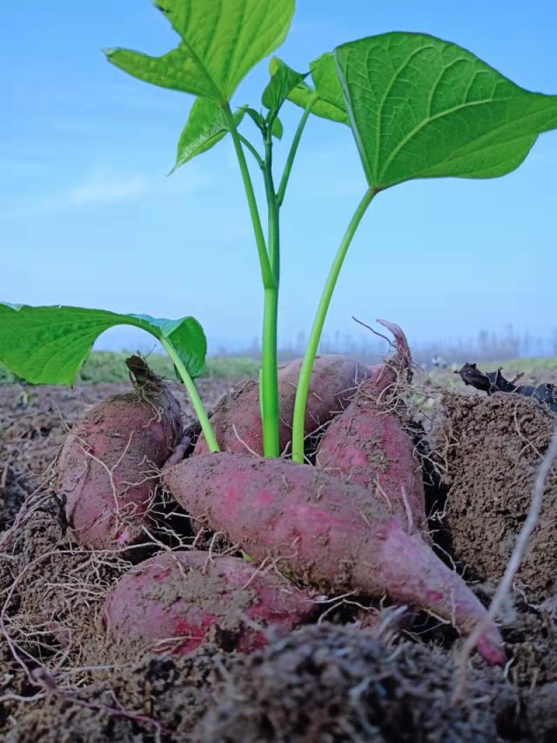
How long is the leaf stalk located at (319, 330) at its longest point?
137 millimetres

Camera-wise, the purple sweet potato located at (324, 533) or the green leaf located at (322, 89), which is closer?
The purple sweet potato

the leaf stalk located at (319, 330), width
4 millimetres

